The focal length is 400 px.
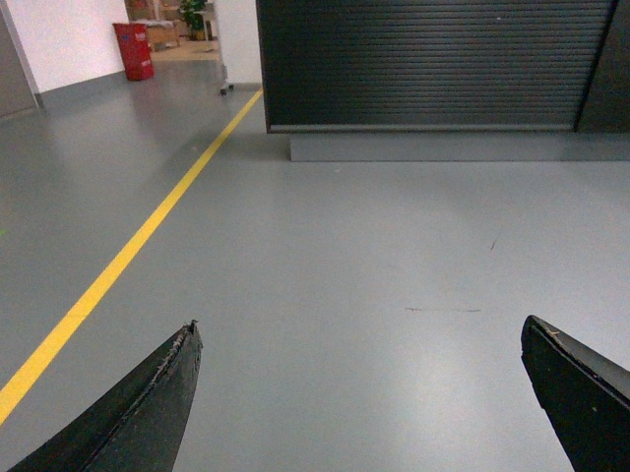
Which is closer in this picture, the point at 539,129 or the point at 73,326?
the point at 73,326

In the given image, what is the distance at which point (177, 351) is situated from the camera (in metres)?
0.086

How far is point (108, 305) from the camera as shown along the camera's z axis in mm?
1010

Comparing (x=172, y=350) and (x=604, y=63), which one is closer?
(x=172, y=350)

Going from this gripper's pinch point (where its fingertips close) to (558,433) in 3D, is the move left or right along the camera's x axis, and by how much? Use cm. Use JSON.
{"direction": "right", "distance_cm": 4.3}

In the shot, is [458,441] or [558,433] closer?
[558,433]

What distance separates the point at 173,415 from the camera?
0.085 metres

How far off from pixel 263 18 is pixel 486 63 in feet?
2.992

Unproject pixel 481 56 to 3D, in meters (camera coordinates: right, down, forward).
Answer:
(0.636, -0.759, 1.586)

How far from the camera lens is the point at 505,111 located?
1684mm

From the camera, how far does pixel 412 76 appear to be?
1624 millimetres

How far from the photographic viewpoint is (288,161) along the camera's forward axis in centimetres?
189.6

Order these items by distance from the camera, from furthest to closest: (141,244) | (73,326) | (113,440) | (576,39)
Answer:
(576,39) → (141,244) → (73,326) → (113,440)

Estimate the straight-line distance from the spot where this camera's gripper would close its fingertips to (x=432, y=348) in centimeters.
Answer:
83.1

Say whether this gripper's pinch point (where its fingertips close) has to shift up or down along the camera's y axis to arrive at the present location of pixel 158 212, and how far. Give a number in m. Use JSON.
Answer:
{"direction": "up", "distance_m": 0.137}

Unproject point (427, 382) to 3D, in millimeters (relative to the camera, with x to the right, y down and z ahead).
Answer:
(210, 281, 799)

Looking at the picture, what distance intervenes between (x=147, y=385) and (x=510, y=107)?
190.0 centimetres

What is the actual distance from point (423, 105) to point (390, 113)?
144 millimetres

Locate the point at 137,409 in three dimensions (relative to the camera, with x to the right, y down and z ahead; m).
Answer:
(-0.034, 0.031, 0.072)

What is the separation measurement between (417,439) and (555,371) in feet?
2.307

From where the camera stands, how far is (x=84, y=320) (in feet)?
3.167

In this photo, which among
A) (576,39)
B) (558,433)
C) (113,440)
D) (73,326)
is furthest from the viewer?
(576,39)

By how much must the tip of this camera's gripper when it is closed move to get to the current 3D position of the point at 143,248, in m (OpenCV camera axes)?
(-0.576, -0.009, 1.136)

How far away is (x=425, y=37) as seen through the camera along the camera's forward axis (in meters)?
1.557

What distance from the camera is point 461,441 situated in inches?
27.30

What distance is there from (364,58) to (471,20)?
0.429 metres

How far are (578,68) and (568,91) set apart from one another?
9.2 cm
